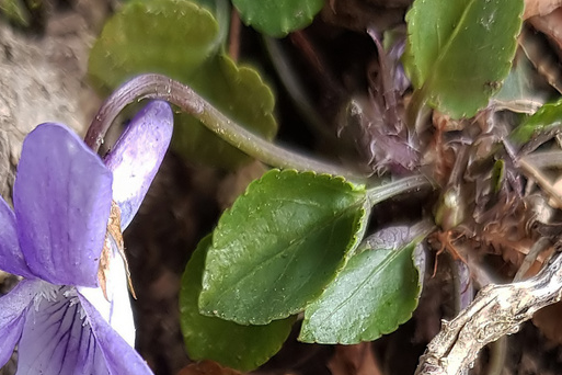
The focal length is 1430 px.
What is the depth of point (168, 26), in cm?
8.8
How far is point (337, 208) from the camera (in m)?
0.081
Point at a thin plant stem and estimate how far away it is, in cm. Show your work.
Pixel: (237, 136)
Edge pixels: (109, 95), (428, 188)
Apparent size = √((428 − 109)² + (188 − 95)²) = 332 px
Actual size ≈ 1.9 cm
Depth = focal length × actual size ÷ apparent size = 1430 × 1.9 ÷ 332 = 8.2 cm
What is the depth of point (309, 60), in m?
0.097
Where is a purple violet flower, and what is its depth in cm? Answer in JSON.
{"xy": [49, 286], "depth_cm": 7.2}
